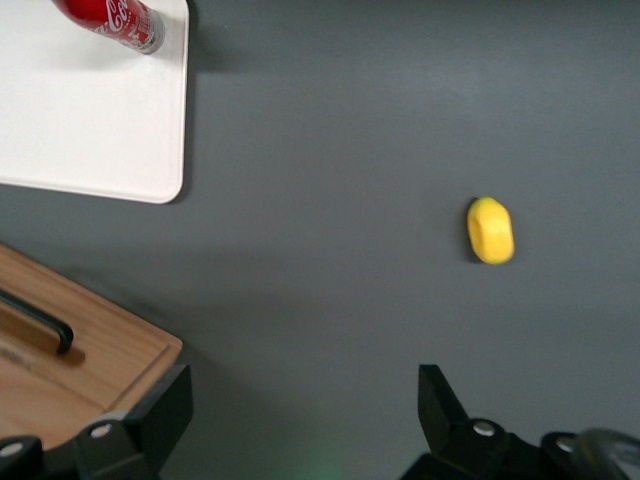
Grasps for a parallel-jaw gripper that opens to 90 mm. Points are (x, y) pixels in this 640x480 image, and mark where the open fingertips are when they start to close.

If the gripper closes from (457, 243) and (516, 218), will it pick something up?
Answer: Yes

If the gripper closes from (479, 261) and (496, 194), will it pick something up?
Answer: Yes

